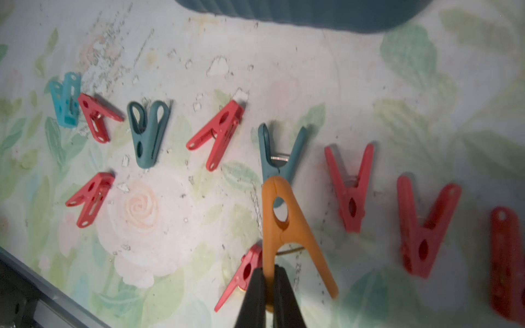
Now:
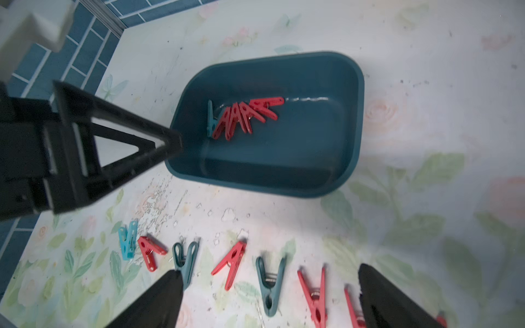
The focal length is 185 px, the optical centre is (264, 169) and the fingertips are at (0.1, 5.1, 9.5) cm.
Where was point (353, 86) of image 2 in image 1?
out of view
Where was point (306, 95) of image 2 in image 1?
out of view
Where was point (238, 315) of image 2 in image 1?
[224, 204]
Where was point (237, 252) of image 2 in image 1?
[229, 117]
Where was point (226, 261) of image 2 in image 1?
[210, 131]
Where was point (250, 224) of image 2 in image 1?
[252, 81]
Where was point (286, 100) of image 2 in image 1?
out of view
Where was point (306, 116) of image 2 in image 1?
out of view
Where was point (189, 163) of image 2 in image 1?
out of view
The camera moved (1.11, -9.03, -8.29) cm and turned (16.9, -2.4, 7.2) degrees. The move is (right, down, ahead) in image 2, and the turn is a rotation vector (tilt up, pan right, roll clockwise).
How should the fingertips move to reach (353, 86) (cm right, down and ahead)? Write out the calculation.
Same point in image 1: out of view, so can't triangulate
Depth by eye ≈ 21.3 cm
Right of the camera ≈ 10.3 cm
Down from the camera ≈ -9.0 cm
Offset = (right, down, depth) − fingertips = (10.3, -9.0, 21.3) − (0.1, 5.1, 9.5) = (10.2, -14.1, 11.8) cm
Would closing now pinch that exact spot? no
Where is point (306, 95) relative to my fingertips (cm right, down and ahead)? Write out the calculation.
Same point in image 1: out of view, so can't triangulate
Depth by eye ≈ 27.7 cm
Right of the camera ≈ 6.3 cm
Down from the camera ≈ -10.4 cm
Offset = (right, down, depth) − fingertips = (6.3, -10.4, 27.7) − (0.1, 5.1, 9.5) = (6.2, -15.5, 18.2) cm
Would closing now pinch that exact spot? no
